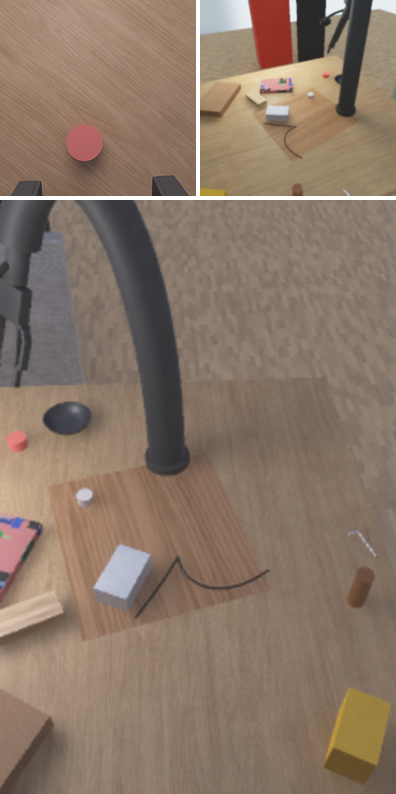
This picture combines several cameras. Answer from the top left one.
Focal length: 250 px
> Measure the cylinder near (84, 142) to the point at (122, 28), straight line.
Approximately 14.4 cm
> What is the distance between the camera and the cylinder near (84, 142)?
Approximately 26.6 cm
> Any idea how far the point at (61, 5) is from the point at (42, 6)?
Approximately 2.2 cm
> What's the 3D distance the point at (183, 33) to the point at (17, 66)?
Approximately 20.4 cm
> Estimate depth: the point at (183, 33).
Approximately 30.8 cm
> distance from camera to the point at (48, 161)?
Approximately 28.5 cm
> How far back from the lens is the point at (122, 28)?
Approximately 30.5 cm
